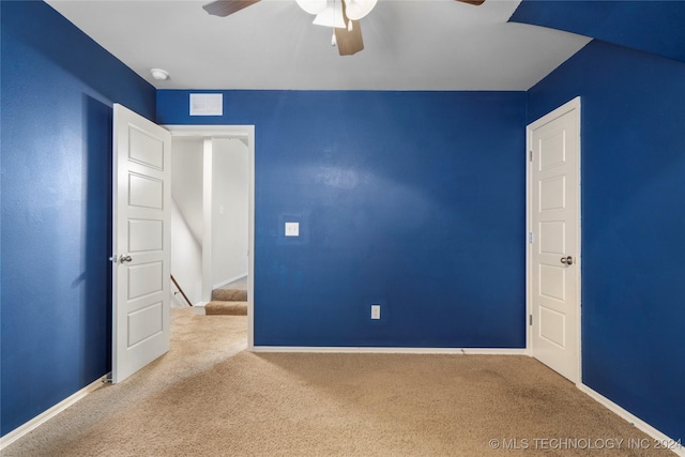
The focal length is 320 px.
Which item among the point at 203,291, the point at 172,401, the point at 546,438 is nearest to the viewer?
the point at 546,438

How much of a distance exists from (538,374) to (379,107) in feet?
8.73

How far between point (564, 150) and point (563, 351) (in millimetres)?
1568

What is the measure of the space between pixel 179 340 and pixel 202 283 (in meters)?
1.38

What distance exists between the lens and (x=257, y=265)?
3059 mm

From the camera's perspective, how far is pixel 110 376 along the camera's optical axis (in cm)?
244

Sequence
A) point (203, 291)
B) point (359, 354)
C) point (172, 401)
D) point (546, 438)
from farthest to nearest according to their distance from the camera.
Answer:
1. point (203, 291)
2. point (359, 354)
3. point (172, 401)
4. point (546, 438)

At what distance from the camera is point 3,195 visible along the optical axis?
1.67 meters

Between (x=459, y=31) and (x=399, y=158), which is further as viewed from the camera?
(x=399, y=158)

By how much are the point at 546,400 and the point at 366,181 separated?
217 cm

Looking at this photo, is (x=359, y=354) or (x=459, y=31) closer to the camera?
(x=459, y=31)

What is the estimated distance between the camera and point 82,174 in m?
2.21

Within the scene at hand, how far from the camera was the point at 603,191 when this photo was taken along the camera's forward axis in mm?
2148

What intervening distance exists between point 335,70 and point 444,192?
1465 mm

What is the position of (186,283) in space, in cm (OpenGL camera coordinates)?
(-253, -89, -523)

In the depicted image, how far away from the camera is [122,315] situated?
2.39m

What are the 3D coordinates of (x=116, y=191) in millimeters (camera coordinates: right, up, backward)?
(-1645, 272, -2346)

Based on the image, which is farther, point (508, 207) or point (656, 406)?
point (508, 207)

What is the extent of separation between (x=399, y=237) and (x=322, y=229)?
74cm

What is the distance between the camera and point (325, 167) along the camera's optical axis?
3.07 m

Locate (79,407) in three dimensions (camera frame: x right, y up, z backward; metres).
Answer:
(-1.67, -1.14, -2.05)

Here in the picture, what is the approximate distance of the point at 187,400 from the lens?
2.15m

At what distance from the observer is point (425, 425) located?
1.88 m
